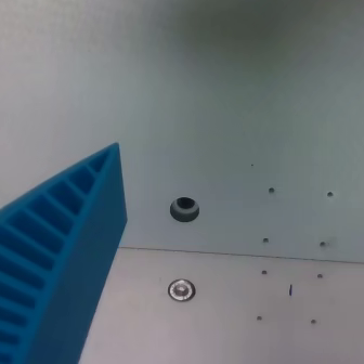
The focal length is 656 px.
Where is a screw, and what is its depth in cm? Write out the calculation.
Position in the image: (182, 289)
Edge pixels: (168, 290), (195, 290)
Size in the image = 195 - 168 = 27 px
Physical size ≈ 1.8 cm
Depth = focal length × physical size / size in the image = 656 × 1.8 / 27 = 43.7 cm
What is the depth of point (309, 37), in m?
0.366
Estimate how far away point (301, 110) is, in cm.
38.5
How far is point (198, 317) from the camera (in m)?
0.448
